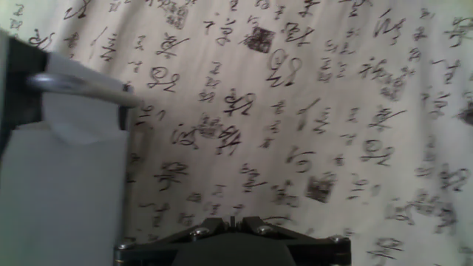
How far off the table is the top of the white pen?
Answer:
0.228 m
